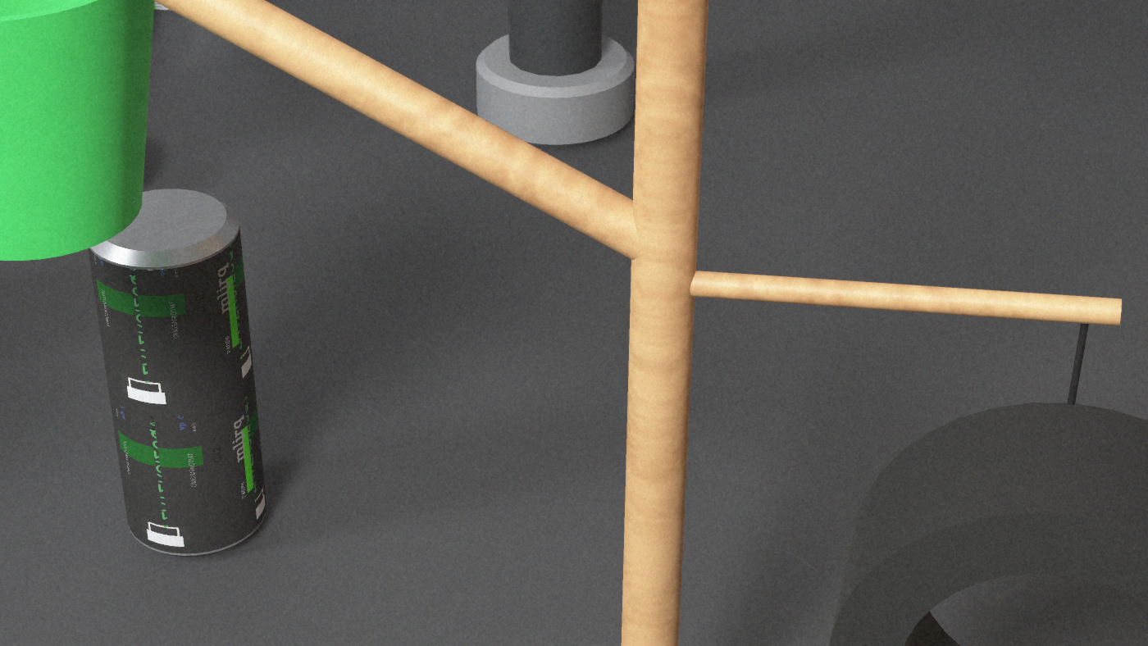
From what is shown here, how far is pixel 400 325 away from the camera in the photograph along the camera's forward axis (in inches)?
34.74

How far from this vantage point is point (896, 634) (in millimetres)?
497

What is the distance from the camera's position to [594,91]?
1016 millimetres

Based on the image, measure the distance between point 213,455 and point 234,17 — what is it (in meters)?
0.261

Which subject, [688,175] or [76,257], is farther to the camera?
[76,257]

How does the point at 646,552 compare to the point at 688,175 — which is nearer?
the point at 688,175

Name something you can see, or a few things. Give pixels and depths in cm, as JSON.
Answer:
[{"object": "can", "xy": [181, 374], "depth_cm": 69.5}]

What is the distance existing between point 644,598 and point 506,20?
666mm

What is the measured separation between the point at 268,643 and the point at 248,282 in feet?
0.830

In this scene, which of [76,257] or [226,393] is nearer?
[226,393]

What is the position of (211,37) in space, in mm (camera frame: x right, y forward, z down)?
(-212, 1147, -167)

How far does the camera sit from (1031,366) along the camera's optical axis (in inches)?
33.77

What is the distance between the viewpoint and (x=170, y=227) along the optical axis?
26.99 inches

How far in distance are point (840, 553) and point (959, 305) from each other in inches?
10.65

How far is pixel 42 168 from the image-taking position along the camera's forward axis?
516mm

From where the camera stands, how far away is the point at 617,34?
115.4cm

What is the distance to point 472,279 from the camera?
917 millimetres

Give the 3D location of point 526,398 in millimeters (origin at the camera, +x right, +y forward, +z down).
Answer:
(-20, 835, 32)
